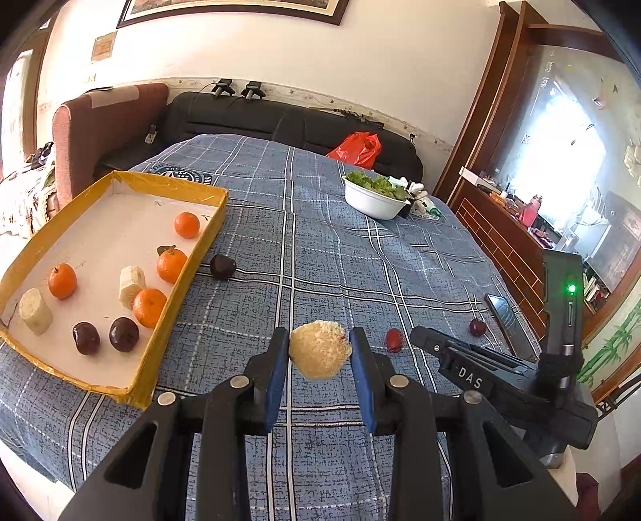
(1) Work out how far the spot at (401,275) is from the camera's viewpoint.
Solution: 36.5 cm
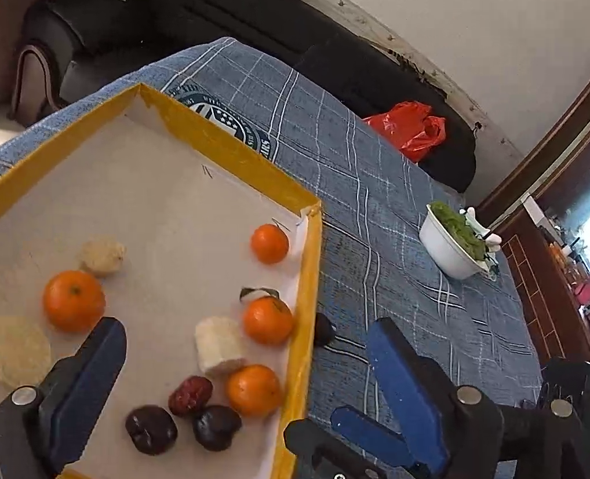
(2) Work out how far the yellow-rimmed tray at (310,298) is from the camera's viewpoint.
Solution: 28.1 cm
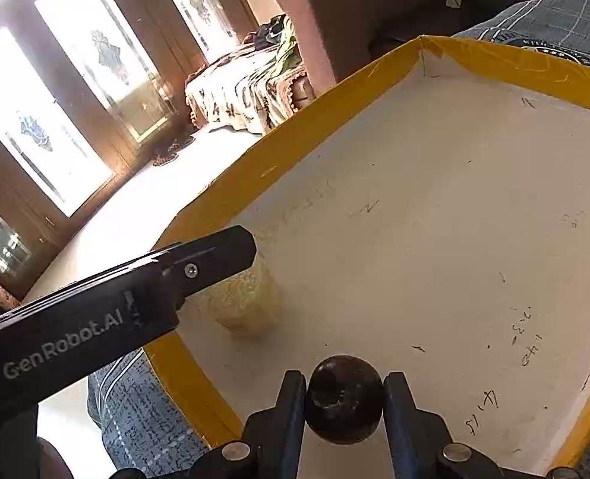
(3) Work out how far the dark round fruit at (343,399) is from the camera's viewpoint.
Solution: 10.7 cm
